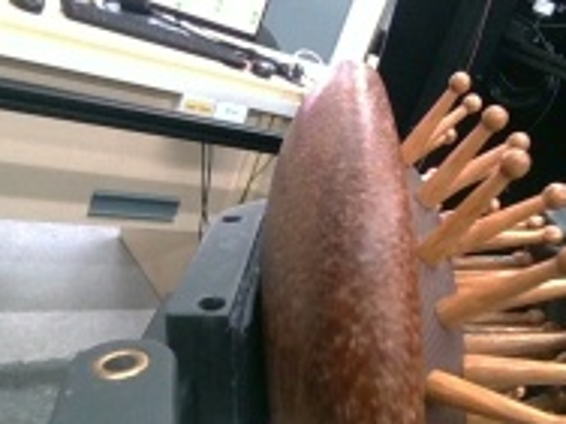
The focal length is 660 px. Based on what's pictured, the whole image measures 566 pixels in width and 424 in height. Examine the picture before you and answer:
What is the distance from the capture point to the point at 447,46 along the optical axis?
137.8 cm

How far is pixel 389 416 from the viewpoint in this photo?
2.65 inches

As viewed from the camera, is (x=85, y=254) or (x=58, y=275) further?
(x=85, y=254)

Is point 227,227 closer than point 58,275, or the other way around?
point 227,227

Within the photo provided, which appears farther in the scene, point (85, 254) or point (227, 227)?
point (85, 254)

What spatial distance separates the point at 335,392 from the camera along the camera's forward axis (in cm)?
6.9

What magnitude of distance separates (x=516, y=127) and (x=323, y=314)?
148.6 cm

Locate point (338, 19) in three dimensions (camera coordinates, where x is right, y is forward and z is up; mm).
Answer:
(431, 4963, 1466)

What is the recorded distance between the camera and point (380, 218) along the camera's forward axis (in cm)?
7.6

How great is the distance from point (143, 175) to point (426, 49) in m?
0.692

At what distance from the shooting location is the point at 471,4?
1.329 m

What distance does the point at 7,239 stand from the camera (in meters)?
1.962

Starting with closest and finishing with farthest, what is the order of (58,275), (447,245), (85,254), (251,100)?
1. (447,245)
2. (251,100)
3. (58,275)
4. (85,254)

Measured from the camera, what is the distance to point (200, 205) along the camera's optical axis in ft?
5.382

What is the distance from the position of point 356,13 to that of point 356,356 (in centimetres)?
512.2

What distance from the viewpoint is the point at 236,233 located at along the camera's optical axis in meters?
0.106

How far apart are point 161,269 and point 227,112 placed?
25.79 inches

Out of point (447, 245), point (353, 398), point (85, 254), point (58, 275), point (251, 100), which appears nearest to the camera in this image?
point (353, 398)

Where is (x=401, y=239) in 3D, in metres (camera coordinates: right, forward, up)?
(0.014, 0.076, -0.003)

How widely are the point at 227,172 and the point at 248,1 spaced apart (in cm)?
48.8

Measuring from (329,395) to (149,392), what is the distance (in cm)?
1.9

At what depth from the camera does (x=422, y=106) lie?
1.423m

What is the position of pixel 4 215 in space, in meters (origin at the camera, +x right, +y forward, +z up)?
(-0.582, 1.422, -0.007)
